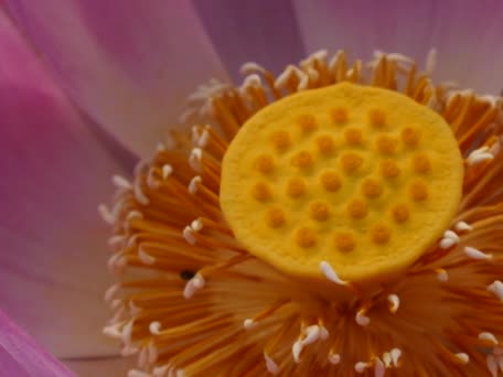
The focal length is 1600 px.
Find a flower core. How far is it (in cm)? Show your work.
Position in the image: (342, 182)
Edge pixels: (221, 193), (461, 171)
Size in pixels = √((461 - 221)² + (193 - 171)²) = 241 px
Physical size ≈ 3.0 cm
Distance from the camera = focal length × physical size / size in pixels = 1600 × 3.0 / 241 = 19.9 cm
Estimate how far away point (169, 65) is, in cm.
23.4
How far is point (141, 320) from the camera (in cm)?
21.2
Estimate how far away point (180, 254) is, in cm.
21.1
